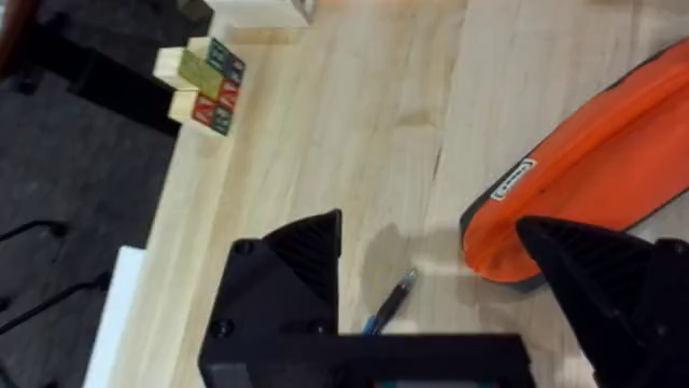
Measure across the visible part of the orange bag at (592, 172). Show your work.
Actual size ≈ 8.1 cm
Opposite edges: (559, 125), (630, 226)
Size in the image = sqrt((630 - 559)^2 + (226 - 125)^2) = 123 px
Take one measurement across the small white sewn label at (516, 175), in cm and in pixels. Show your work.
Actual size ≈ 3.3 cm
Opposite edges: (495, 198), (532, 159)
Size in the image = sqrt((532 - 495)^2 + (198 - 159)^2) = 54 px
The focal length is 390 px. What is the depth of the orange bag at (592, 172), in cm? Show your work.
Distance from the camera = focal length * actual size / size in the image = 390 * 8.1 / 123 = 25.7 cm
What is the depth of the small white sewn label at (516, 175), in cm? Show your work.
Distance from the camera = focal length * actual size / size in the image = 390 * 3.3 / 54 = 23.8 cm
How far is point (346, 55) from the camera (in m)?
0.414
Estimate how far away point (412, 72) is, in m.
0.380
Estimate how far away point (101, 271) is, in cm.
168.0
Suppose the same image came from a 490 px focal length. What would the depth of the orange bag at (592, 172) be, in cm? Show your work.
Distance from the camera = focal length * actual size / size in the image = 490 * 8.1 / 123 = 32.3 cm
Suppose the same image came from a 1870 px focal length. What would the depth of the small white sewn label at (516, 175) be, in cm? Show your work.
Distance from the camera = focal length * actual size / size in the image = 1870 * 3.3 / 54 = 114.3 cm
